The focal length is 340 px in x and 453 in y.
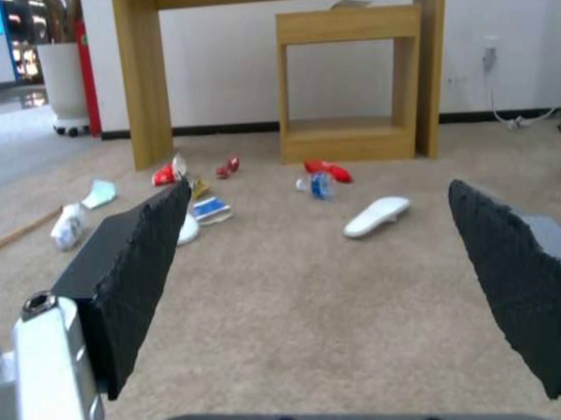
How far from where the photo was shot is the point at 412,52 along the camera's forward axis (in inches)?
51.39

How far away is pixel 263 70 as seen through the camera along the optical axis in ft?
6.49

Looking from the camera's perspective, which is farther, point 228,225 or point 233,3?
point 233,3

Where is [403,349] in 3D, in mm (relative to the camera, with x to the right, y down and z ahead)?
(206, 176, 557)

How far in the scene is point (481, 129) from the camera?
176.6cm

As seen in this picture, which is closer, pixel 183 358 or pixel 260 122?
pixel 183 358

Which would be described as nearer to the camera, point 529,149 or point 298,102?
point 529,149

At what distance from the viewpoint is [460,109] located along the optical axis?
75.15 inches

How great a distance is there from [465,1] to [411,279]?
1.64 metres

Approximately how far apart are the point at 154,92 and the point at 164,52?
451 millimetres

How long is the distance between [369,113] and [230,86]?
848mm

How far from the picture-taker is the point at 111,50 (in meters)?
2.02

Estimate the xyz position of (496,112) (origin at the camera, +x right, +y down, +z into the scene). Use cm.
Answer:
(126.4, -42.8, 188.6)

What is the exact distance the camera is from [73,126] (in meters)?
2.35

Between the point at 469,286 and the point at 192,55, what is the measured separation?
180.7 centimetres

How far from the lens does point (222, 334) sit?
2.038 feet

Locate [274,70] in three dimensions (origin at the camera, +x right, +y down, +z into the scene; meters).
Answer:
(-0.038, -0.626, 1.973)

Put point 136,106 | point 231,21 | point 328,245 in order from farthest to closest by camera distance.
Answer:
1. point 231,21
2. point 136,106
3. point 328,245

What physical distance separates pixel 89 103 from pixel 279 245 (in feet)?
6.46

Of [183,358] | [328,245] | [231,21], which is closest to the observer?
[183,358]

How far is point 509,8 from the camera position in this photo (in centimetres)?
176.1

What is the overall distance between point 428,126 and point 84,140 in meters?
2.11

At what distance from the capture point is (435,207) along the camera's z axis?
99.4 centimetres
